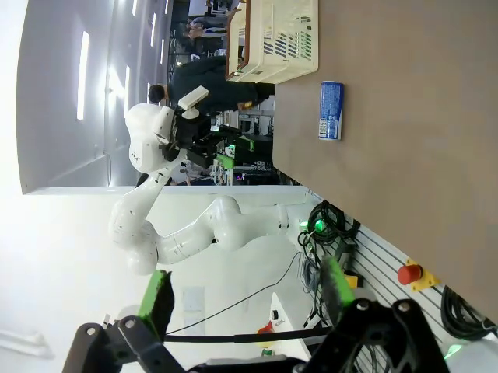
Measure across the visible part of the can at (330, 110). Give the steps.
Physical size ≈ 5.4 cm
Edges: (319, 110), (343, 111)
Apparent size = √((343 - 319)² + (111 - 110)²) = 24 px
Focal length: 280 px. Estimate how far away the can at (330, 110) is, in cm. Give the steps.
Depth = focal length × physical size / apparent size = 280 × 5.4 / 24 = 63.0 cm
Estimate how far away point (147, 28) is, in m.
4.986
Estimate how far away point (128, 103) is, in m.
4.361
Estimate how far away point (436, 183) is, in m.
0.349
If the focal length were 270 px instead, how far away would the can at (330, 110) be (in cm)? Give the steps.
Depth = focal length × physical size / apparent size = 270 × 5.4 / 24 = 60.8 cm
